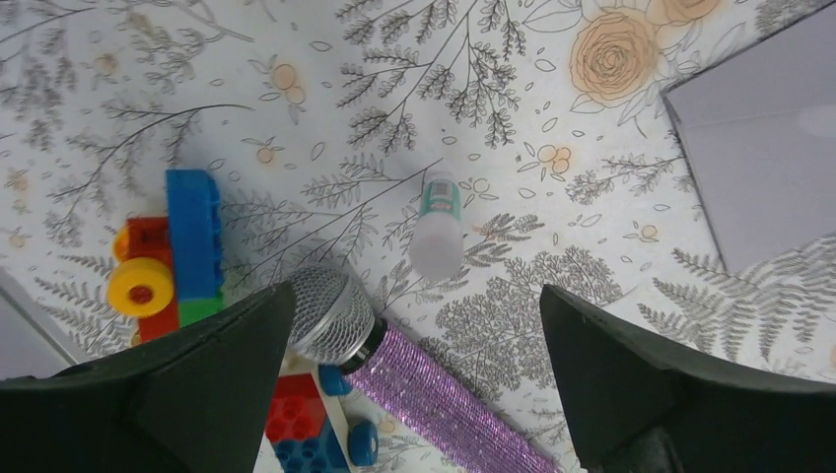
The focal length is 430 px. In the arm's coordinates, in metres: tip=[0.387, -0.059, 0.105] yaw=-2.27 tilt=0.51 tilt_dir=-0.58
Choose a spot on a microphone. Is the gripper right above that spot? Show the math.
Microphone: at (340, 337)
Where the gripper would land: (415, 282)
Gap right in the image ≈ -0.041 m
Gap up in the image ≈ -0.052 m
Image right, in the arm's axes = (cos(yaw), sin(yaw)) = (cos(-2.27), sin(-2.27)) = (-0.644, -0.765)
Image up, in the arm's axes = (-sin(yaw), cos(yaw)) = (0.765, -0.644)
Move = gap right × image right + gap up × image up = -0.041 × (-0.644, -0.765) + (-0.052) × (0.765, -0.644) = (-0.013, 0.065) m
Target = tip + move = (0.387, -0.059) + (-0.013, 0.065) = (0.374, 0.006) m
Length of the move = √((-0.013)² + 0.065²) = 0.066 m
Lined up (within 0.02 m)? 0.066 ≥ 0.02, so no
